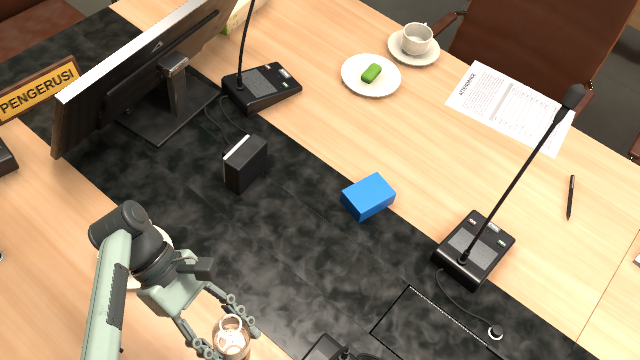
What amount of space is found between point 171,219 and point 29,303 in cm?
30.0

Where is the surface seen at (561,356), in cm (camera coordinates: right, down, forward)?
(46.1, 33.7, 110.8)

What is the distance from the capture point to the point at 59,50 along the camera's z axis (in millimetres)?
1449

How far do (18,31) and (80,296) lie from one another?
1.144 meters

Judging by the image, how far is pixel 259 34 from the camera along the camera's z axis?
1.558 meters

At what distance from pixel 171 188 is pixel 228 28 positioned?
50.7cm

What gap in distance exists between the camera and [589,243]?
49.91 inches

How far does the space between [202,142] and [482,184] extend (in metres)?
0.649

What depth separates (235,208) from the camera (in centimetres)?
122.9

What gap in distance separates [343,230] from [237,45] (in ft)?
2.002

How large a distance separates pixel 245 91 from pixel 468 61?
3.430ft

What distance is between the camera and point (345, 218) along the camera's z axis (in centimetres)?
124.2

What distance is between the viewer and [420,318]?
3.690ft

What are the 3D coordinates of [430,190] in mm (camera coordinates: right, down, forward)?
(249, 24, 1309)

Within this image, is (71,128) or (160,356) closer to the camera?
(160,356)

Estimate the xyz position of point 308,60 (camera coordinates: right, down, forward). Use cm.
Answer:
(-3.0, -31.3, 151.8)

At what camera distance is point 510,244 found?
1.217 meters

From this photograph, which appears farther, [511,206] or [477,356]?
[511,206]

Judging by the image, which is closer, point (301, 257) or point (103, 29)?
point (301, 257)

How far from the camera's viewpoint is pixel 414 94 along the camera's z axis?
1484mm

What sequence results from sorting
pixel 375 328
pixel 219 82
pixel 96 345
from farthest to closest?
1. pixel 219 82
2. pixel 375 328
3. pixel 96 345

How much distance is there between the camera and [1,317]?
41.13 inches

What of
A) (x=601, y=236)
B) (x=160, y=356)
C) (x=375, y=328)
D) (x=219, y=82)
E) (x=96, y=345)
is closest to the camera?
(x=96, y=345)
